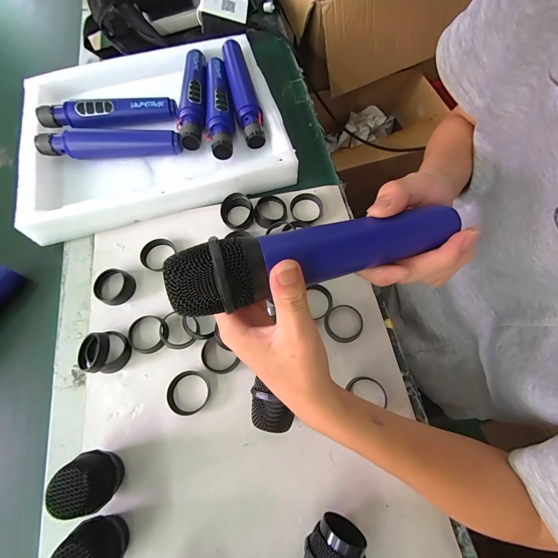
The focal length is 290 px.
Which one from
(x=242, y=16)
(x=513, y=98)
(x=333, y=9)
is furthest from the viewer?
(x=333, y=9)

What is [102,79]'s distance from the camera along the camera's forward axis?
471 millimetres

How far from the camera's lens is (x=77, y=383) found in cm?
32.5

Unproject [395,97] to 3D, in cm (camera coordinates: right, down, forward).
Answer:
(34.5, -53.6, 86.4)

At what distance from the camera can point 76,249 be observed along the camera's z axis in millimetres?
389

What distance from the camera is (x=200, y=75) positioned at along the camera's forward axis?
1.474 feet

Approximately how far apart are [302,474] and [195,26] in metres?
0.758

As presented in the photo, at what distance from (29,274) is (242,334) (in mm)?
363

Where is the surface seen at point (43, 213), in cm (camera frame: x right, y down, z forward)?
(-28.7, -8.0, 35.7)

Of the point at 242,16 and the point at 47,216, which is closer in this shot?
the point at 47,216

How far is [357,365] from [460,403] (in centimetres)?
16.6

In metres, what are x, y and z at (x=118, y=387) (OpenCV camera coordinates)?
(-0.177, 0.120, 0.322)

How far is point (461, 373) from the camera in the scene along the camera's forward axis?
0.396 metres

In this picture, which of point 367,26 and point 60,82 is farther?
point 367,26

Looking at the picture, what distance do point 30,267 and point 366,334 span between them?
1.449 feet

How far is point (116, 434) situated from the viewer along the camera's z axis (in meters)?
0.304

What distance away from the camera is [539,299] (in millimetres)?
296

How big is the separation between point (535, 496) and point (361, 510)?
5.53 inches

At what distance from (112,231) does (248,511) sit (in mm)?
366

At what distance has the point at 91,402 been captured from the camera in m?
0.315

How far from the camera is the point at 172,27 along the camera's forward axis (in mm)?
549

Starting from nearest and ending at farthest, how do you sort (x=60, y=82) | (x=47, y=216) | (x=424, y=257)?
(x=424, y=257)
(x=47, y=216)
(x=60, y=82)

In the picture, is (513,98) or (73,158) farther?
(73,158)
